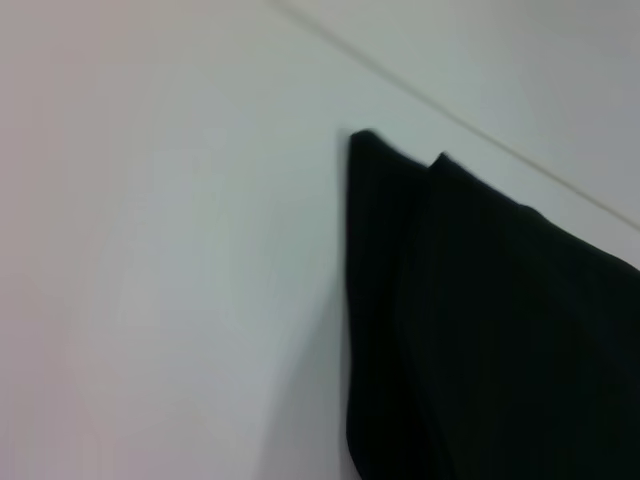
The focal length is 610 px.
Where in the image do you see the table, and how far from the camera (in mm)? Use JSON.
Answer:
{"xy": [179, 279], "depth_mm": 201}

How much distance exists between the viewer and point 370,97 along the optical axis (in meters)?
0.32

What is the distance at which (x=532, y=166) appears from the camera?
38.4 cm

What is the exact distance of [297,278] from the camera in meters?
0.23

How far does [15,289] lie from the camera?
17.0cm

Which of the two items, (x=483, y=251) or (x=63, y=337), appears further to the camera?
(x=483, y=251)

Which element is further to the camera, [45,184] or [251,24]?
[251,24]

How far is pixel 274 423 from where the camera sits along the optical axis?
0.642 feet

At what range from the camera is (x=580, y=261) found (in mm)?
342

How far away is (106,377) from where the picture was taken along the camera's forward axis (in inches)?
6.81

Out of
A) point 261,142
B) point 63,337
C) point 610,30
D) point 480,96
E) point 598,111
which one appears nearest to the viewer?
point 63,337

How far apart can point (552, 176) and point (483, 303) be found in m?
0.15

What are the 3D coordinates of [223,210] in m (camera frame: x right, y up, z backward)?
(-0.033, 0.012, -0.225)

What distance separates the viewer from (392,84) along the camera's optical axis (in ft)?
1.09

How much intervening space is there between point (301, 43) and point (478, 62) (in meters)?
0.16

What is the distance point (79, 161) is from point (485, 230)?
18.9 centimetres

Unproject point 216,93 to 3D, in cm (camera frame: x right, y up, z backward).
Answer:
(-4.0, 6.2, -25.1)

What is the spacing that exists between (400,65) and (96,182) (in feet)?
0.68
